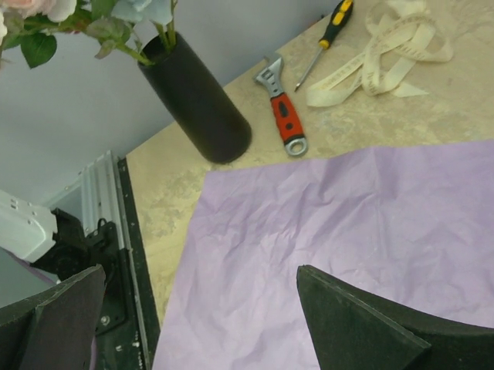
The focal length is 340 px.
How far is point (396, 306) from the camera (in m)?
0.09
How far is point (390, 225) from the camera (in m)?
0.39
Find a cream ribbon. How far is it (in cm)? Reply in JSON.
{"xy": [403, 32], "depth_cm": 51.3}
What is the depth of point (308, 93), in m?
0.54
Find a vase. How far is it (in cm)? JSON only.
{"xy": [212, 122], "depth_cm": 50.1}
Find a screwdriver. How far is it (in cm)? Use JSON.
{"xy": [326, 38], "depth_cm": 58.2}
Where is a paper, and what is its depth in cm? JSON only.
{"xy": [403, 217], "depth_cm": 38.6}
